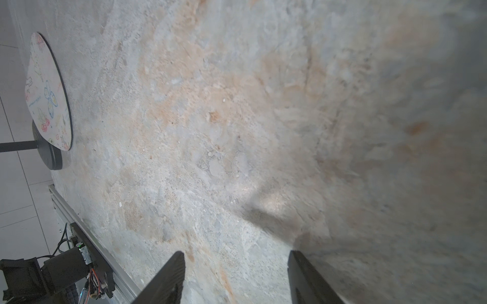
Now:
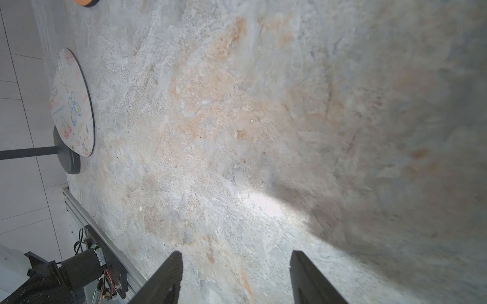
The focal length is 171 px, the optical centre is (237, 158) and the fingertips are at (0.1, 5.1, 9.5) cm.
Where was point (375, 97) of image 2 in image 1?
[362, 59]
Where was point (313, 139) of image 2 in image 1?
[292, 117]
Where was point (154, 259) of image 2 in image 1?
[136, 257]
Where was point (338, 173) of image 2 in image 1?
[320, 157]
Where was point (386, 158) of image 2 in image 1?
[376, 136]
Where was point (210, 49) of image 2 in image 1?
[176, 18]
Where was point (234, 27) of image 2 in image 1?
out of view
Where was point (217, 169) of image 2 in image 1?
[191, 158]
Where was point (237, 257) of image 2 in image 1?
[216, 255]
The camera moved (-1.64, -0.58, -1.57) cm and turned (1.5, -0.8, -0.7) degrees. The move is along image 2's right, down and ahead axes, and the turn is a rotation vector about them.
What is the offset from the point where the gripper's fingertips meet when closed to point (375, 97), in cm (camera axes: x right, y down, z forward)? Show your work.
Match in image 1: (362, 59)
Lens distortion: small
With the camera's turn undone = (362, 59) rotated by (-1.5, 0.8, 0.7) degrees = (365, 65)
Shift in y = 65 − 97 = -32 px
Pixels from centre = 65 − 158 = -93 px
Depth = (focal length × move down − pixels from centre × move ahead) ÷ shift = (171 × (-0.58) − (-93) × (-1.57)) ÷ (-32) = (-99.18 − 146.01) ÷ (-32) = -245.19 ÷ (-32) = 7.7 cm
Right of the camera = (x − centre x) × depth ÷ focal length = (375 − 237) × 7.7 ÷ 171 = 6.2 cm
Down from the camera = (y − centre y) × depth ÷ focal length = (97 − 158) × 7.7 ÷ 171 = -2.7 cm
From the fingertips = (right, down, depth) − fingertips = (6.2, -2.7, 7.7) − (0.1, 5.1, 9.5) = (6.1, -7.8, -1.8) cm
Would the fingertips close on that exact spot? no
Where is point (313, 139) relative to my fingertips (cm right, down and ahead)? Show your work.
Match in image 1: (292, 117)
Lens distortion: small
With the camera's turn undone = (292, 117) rotated by (-1.5, 0.8, 0.7) degrees = (295, 122)
Shift in x = 295 − 313 = -18 px
Pixels from centre = 295 − 237 = 58 px
Depth = (focal length × move right − pixels from centre × move ahead) ÷ shift = (171 × (-1.64) − 58 × (-1.57)) ÷ (-18) = (-280.44 − (-91.06)) ÷ (-18) = -189.38 ÷ (-18) = 10.5 cm
Right of the camera = (x − centre x) × depth ÷ focal length = (313 − 237) × 10.5 ÷ 171 = 4.7 cm
Down from the camera = (y − centre y) × depth ÷ focal length = (139 − 158) × 10.5 ÷ 171 = -1.2 cm
From the fingertips = (right, down, depth) − fingertips = (4.7, -1.2, 10.5) − (0.1, 5.1, 9.5) = (4.6, -6.3, 1.0) cm
Would the fingertips close on that exact spot? no
